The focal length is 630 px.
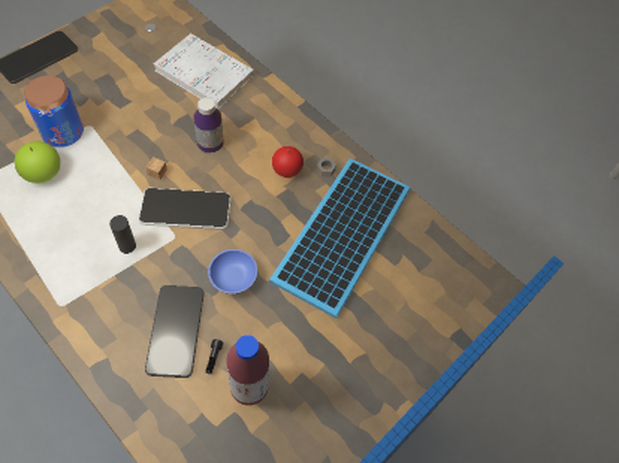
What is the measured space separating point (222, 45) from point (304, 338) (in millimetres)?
687

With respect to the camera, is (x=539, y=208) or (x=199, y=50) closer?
(x=199, y=50)

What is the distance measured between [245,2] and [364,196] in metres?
1.81

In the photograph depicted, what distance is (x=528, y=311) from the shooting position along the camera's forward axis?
203.6cm

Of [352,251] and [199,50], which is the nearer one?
[352,251]

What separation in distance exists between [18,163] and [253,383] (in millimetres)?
585

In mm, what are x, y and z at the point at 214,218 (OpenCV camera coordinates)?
(-170, -23, 1130)

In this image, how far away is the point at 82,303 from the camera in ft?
3.43

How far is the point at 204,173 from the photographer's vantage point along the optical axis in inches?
46.72

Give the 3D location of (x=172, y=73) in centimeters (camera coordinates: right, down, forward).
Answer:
(-28.2, -32.4, 127.9)

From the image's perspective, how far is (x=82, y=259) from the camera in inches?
42.69

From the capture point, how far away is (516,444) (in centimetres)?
182.9

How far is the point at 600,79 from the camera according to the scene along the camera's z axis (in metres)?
2.58

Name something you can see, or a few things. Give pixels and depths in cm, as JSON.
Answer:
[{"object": "bowl", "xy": [232, 271], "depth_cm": 108.7}, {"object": "phone", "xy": [36, 57], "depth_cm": 129.4}, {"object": "keyboard", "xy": [340, 238], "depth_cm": 111.7}]

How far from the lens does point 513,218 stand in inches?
86.92

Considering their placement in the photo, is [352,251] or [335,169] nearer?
[352,251]

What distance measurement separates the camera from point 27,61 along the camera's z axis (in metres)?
1.29

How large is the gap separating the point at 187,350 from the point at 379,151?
1.47 meters
